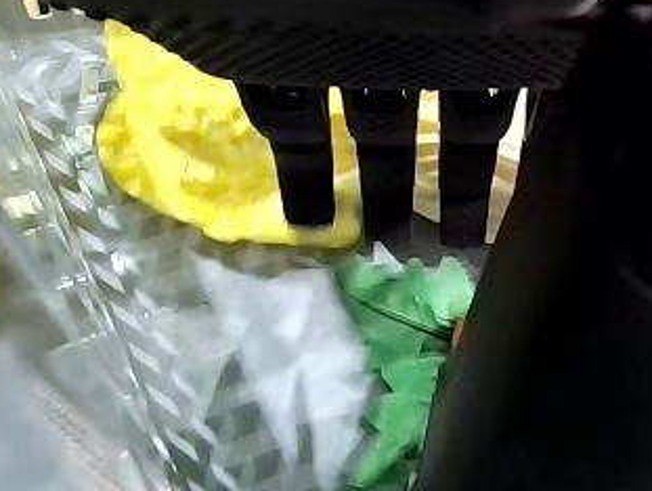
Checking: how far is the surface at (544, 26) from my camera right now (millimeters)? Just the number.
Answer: 59
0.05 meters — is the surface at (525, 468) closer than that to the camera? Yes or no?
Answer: No
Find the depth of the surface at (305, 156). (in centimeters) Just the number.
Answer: 15.7
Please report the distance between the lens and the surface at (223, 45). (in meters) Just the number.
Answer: 0.076
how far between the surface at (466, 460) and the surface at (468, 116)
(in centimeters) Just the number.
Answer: 7.9
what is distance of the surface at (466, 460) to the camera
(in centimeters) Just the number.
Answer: 7.6
